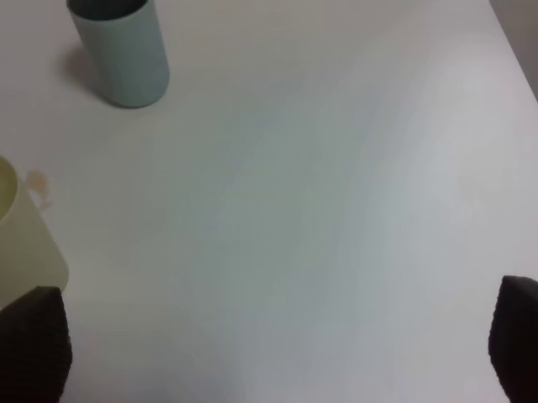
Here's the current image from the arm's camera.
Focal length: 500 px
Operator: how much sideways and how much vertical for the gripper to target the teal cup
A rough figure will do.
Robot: 12 cm left and 5 cm up
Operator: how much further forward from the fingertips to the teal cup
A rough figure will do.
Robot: approx. 31 cm
